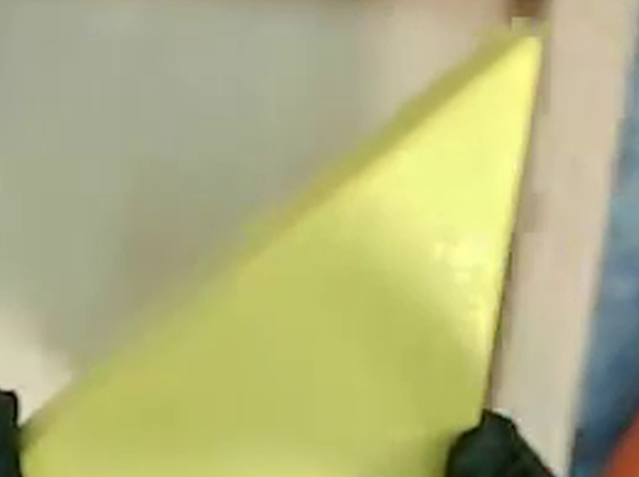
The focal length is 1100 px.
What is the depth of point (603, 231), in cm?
13.8
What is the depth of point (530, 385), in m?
0.135
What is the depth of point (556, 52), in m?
0.126
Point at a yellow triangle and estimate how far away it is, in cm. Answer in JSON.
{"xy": [243, 463], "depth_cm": 11.1}
